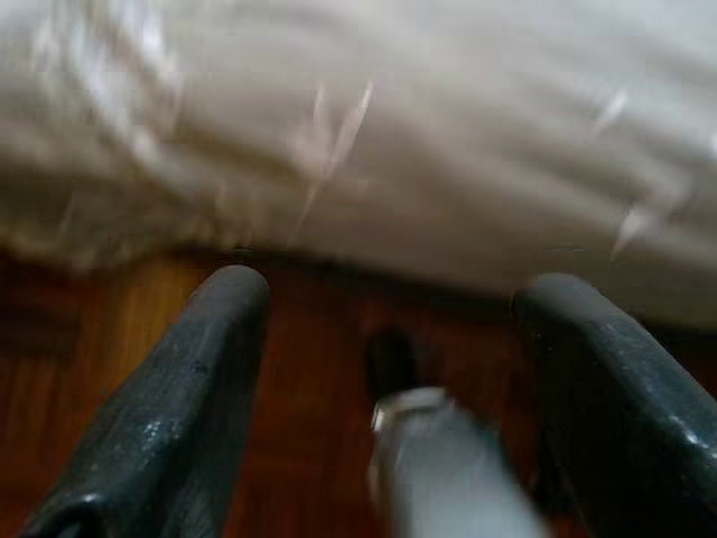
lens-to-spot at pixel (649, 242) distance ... 0.26 m
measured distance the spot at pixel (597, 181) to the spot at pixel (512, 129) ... 0.06 m
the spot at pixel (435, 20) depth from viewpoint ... 0.24 m
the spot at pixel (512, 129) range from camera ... 0.24 m
